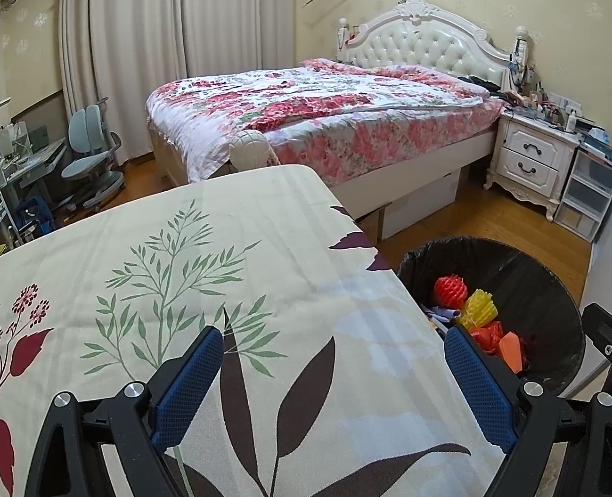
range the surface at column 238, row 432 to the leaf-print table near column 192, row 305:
11.9 centimeters
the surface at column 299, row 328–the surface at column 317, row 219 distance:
15.0 centimeters
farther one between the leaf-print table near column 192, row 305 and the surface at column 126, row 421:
The leaf-print table near column 192, row 305
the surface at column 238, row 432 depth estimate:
15.1 centimeters
